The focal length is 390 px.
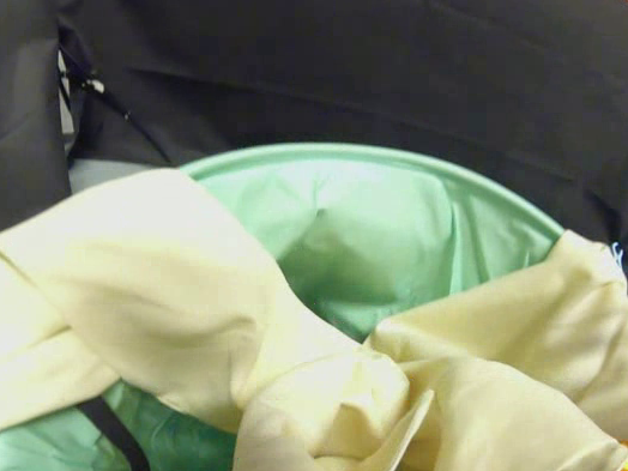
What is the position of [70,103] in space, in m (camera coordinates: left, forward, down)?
(0.529, 0.723, -0.391)

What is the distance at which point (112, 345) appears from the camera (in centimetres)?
13.8

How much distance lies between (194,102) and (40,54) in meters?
0.364

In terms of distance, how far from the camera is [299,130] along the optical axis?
0.859 metres

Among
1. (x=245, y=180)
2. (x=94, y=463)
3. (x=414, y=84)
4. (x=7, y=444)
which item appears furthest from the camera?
(x=414, y=84)

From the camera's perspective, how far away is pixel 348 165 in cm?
25.3

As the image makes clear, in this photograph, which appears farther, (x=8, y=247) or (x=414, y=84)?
(x=414, y=84)

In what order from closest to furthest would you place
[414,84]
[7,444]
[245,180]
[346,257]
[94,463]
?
[7,444]
[94,463]
[245,180]
[346,257]
[414,84]

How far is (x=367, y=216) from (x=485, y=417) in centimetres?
16.3

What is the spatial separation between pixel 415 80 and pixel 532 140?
321 mm

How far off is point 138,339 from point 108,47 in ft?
2.728

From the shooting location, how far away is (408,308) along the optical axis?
0.319 metres

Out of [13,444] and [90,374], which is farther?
[90,374]

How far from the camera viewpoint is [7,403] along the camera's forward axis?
9.5 cm

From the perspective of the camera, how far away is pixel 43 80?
549mm

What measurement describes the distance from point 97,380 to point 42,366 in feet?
0.085

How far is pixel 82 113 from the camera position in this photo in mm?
752

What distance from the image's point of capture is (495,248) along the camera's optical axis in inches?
10.53

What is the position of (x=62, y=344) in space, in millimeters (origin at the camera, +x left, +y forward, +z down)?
(101, 125, 46)

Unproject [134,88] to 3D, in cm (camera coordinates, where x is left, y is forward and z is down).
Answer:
(37.0, 74.8, -40.3)

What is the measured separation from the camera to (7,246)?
121 mm

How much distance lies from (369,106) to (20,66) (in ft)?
2.329

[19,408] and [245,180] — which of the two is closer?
[19,408]
